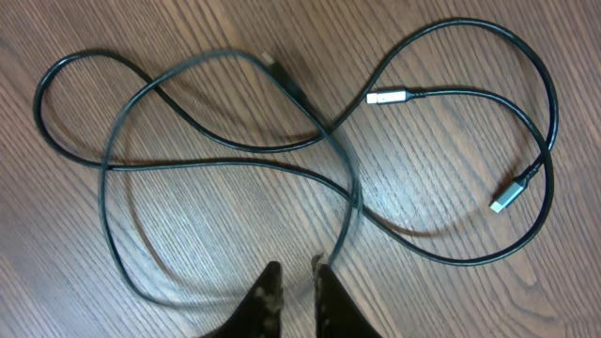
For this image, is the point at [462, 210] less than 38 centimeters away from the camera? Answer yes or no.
yes
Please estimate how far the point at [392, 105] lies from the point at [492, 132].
8.1 centimeters
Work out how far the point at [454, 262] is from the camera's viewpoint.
25.2 centimeters
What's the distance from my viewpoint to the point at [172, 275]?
26.9 centimeters
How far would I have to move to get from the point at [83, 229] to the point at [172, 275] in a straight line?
8.8 centimeters
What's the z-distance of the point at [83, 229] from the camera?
26.5 centimeters
